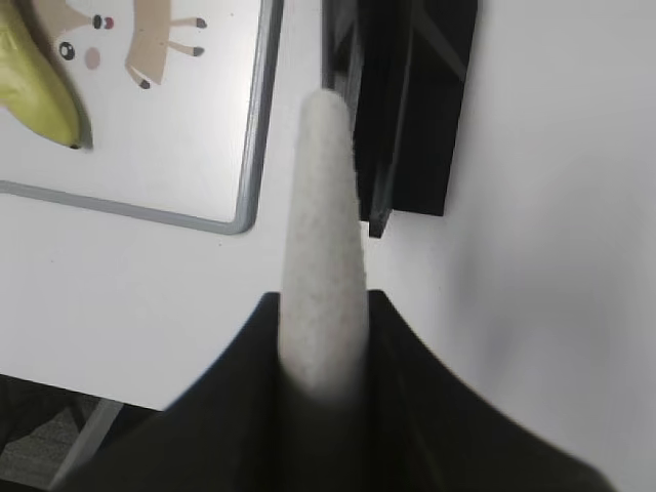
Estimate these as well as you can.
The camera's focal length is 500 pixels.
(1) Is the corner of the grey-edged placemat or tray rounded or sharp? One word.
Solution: Rounded
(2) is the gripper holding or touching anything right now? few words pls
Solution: nothing that I can see
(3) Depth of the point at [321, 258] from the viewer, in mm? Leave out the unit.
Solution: 92
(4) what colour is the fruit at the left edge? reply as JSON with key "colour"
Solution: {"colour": "yellow"}
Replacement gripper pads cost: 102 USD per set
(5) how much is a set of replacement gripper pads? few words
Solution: 102 USD per set
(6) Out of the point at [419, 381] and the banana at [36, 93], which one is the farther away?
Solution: banana at [36, 93]
